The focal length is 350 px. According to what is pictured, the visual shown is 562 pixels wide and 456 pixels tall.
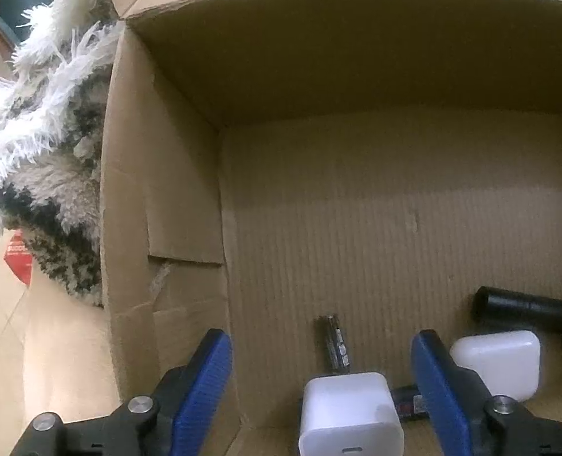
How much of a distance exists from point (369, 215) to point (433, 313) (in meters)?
0.06

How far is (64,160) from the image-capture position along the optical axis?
0.580 ft

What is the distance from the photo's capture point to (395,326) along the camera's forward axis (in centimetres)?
17.2

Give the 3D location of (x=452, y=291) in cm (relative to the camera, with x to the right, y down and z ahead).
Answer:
(9.1, 3.4, 17.0)

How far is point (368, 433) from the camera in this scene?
0.12 meters

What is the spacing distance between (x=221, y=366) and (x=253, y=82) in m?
0.12

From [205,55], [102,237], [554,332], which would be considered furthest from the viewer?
[554,332]

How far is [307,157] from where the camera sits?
191 millimetres

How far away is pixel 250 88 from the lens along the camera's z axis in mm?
158

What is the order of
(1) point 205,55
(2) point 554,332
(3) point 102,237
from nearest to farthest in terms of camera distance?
(3) point 102,237, (1) point 205,55, (2) point 554,332

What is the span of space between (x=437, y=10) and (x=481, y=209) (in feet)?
0.38

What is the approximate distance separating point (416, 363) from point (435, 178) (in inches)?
4.36

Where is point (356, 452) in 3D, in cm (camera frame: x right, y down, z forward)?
(2.8, 9.0, 11.9)

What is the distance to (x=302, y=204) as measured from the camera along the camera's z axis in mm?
189

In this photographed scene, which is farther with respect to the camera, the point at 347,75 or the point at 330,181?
the point at 330,181

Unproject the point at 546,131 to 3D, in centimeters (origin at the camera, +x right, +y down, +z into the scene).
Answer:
(16.4, -6.4, 16.9)

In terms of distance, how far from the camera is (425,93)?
166 millimetres

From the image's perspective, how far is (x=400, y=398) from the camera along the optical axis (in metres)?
0.16

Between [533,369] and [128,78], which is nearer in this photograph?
[128,78]

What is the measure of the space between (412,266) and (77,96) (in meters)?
0.21

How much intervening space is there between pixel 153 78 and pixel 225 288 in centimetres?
11.3

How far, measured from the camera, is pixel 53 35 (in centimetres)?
18.0

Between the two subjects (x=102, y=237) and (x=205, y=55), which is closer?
(x=102, y=237)
